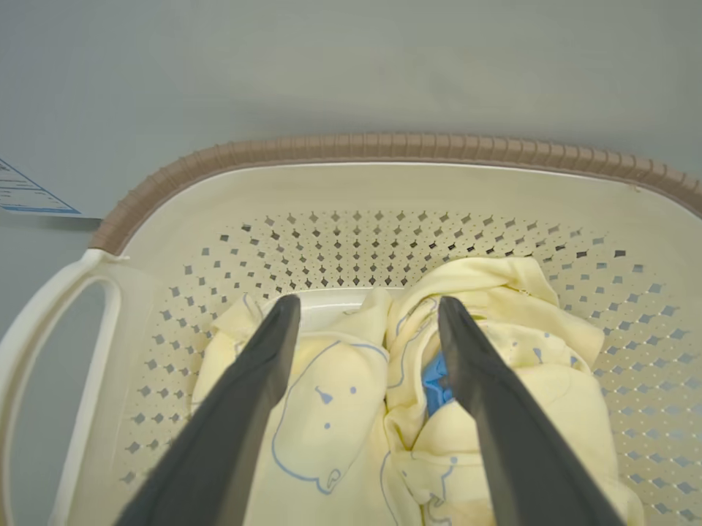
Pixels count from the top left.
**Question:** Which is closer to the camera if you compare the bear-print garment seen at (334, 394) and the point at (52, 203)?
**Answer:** bear-print garment seen at (334, 394)

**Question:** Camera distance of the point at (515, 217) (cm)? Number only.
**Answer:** 18.6

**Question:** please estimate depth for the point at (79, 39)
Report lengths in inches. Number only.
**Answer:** 4.9

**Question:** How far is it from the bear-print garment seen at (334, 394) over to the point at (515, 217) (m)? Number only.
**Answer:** 0.128

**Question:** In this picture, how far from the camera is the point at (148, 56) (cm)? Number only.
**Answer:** 13.0

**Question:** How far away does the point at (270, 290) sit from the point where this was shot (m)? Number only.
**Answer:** 0.220

